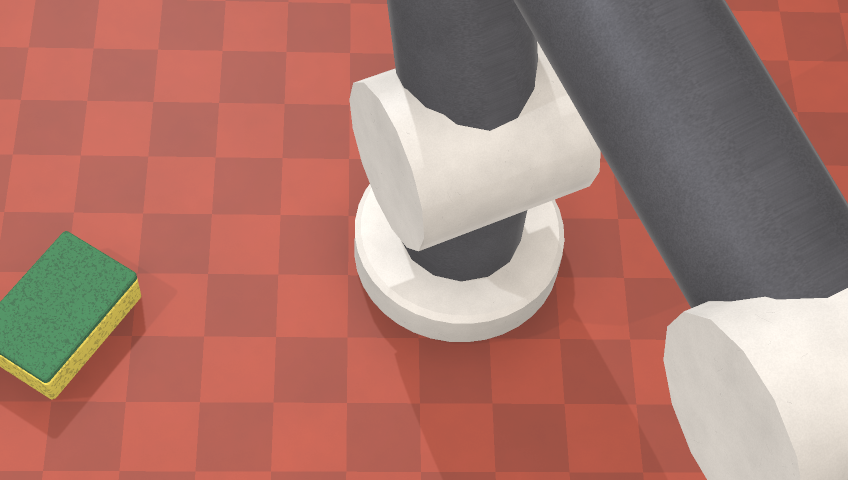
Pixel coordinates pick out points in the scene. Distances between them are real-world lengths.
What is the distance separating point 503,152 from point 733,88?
0.231 m

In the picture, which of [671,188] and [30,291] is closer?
[671,188]

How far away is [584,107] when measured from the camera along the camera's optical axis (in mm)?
677

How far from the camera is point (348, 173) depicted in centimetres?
106.0

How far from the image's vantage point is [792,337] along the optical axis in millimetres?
611

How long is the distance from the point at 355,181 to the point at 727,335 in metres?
0.482

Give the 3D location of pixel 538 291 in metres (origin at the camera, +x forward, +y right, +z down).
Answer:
(0.982, 0.076, 0.034)

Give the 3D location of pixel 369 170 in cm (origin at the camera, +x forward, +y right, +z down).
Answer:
(93.3, -3.4, -4.4)

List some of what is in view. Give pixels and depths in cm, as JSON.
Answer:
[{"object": "sponge", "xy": [63, 313], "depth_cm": 95.7}]

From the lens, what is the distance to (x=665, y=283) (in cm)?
102.8

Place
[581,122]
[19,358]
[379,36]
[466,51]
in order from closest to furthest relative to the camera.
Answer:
1. [466,51]
2. [581,122]
3. [19,358]
4. [379,36]

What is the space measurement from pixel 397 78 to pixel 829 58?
424 mm

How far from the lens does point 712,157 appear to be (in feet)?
2.097

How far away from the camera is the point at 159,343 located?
0.985 meters

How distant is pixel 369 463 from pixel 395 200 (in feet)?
0.576

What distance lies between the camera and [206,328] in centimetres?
99.2

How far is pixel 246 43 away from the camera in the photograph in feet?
3.657

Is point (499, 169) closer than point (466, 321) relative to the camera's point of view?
Yes
